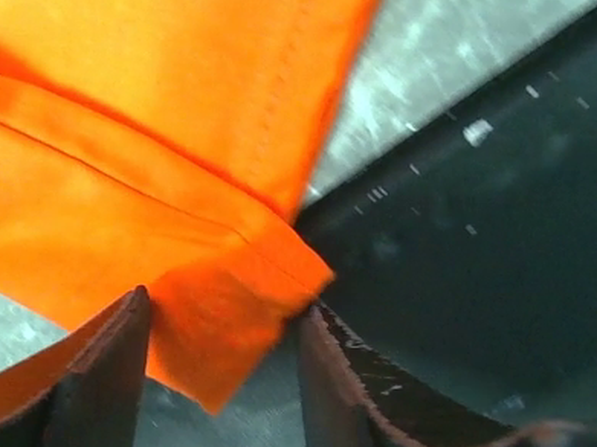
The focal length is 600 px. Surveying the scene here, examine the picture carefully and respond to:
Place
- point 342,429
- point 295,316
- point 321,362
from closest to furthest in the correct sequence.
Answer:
point 342,429 < point 321,362 < point 295,316

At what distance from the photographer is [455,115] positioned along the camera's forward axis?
0.136 meters

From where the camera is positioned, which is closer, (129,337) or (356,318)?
(129,337)

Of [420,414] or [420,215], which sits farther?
[420,215]

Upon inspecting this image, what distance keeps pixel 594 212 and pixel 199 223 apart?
0.090m

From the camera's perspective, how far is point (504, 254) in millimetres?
142

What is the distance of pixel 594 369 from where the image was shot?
14.6cm

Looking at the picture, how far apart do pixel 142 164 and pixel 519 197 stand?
88 millimetres

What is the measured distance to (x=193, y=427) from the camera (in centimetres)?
16.9

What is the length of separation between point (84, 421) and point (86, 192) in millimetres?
75

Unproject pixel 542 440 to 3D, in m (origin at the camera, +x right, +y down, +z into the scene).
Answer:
(0.014, 0.012, 0.034)

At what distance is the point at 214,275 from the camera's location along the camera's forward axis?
14.8 centimetres

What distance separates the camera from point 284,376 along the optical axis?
0.523ft

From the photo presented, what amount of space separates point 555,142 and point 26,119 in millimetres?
123

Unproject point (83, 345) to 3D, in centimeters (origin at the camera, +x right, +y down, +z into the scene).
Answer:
(-3.8, 2.2, 10.2)

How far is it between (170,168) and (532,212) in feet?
0.276

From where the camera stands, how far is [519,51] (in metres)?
0.130

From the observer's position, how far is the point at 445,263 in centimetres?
14.4

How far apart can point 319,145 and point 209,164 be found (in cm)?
2.7

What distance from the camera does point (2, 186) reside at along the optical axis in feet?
0.490

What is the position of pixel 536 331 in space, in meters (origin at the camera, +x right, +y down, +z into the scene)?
(0.056, 0.026, 0.145)

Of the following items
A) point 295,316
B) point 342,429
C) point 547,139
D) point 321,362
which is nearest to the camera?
point 342,429

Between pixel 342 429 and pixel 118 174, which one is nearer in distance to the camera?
pixel 342 429
